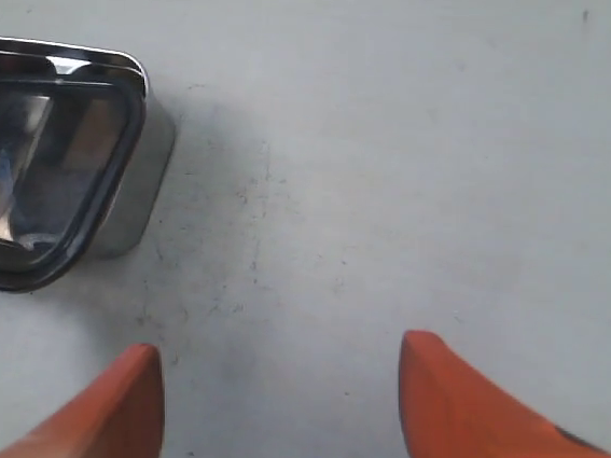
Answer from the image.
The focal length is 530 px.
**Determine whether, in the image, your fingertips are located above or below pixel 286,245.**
below

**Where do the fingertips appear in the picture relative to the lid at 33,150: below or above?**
below

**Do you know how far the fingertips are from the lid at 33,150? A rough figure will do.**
11 inches

